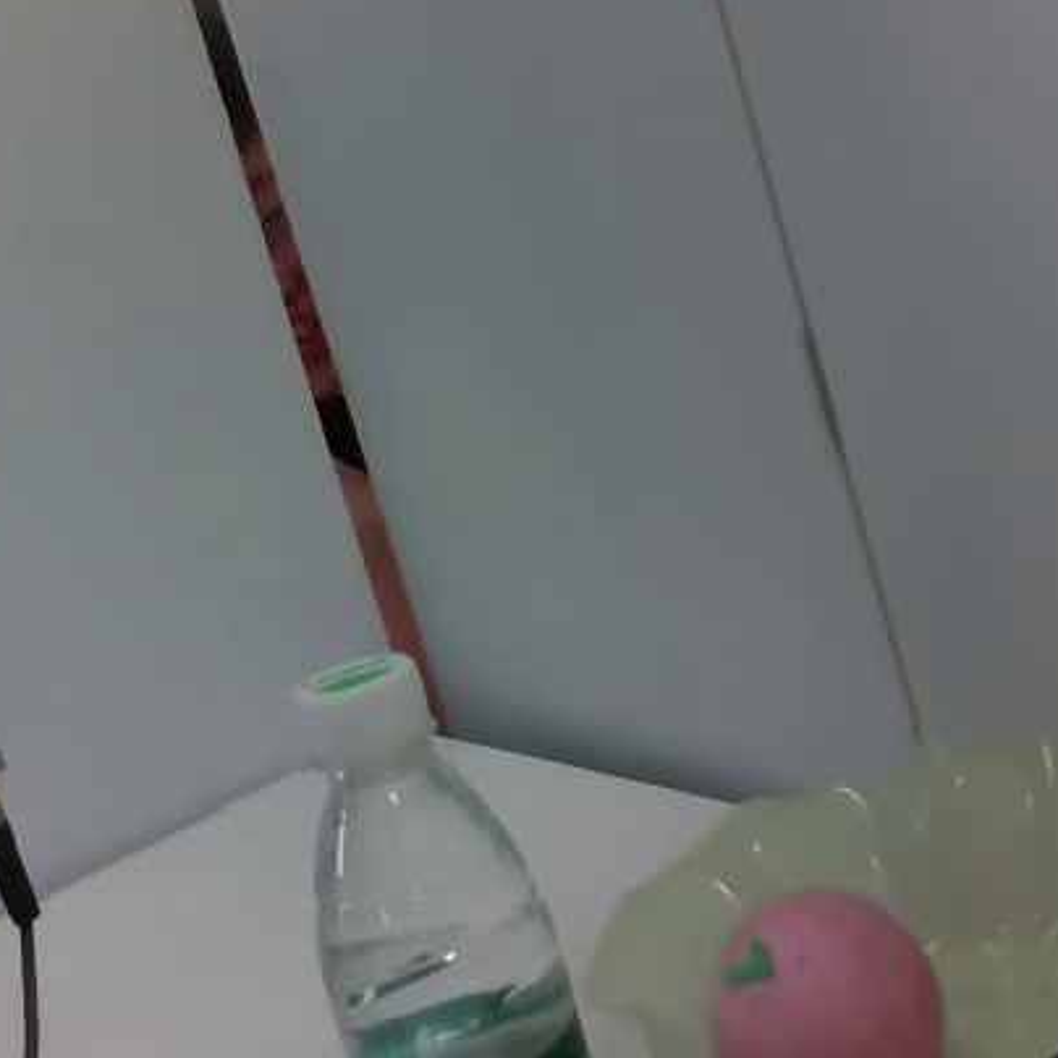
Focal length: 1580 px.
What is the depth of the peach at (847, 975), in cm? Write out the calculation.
Physical span: about 5.6 cm
Endpoints: (724, 975), (933, 975)
Apparent span = 933 - 724 = 209 px
Depth = focal length * physical span / apparent span = 1580 * 5.6 / 209 = 42.3 cm
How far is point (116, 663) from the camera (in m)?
0.86
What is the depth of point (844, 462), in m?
0.57
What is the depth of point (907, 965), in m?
0.44
